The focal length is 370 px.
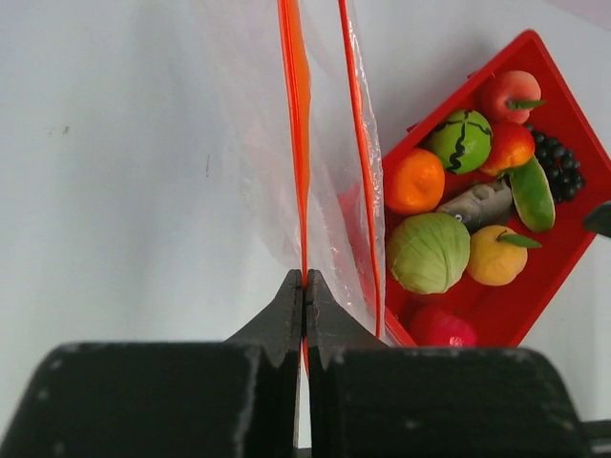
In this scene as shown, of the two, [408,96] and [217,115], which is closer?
[217,115]

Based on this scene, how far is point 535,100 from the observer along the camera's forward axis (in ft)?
1.611

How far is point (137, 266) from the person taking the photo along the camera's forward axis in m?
0.377

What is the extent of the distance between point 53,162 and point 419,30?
490mm

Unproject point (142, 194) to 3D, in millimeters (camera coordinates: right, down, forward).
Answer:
(-171, -39, 382)

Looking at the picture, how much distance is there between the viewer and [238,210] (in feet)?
1.373

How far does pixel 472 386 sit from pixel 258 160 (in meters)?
0.415

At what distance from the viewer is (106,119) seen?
1.220 ft

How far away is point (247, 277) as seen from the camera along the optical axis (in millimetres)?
419

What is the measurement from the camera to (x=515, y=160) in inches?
19.06

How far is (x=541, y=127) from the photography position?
0.564m

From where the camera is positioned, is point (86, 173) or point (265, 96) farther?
point (265, 96)

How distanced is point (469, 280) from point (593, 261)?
293mm

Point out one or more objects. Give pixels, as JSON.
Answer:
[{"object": "clear floppy plastic bag", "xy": [329, 220]}]

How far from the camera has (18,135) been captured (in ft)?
1.127

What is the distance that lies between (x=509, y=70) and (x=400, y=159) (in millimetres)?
253

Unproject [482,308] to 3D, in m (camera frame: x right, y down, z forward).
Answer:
(0.246, 0.109, 0.525)
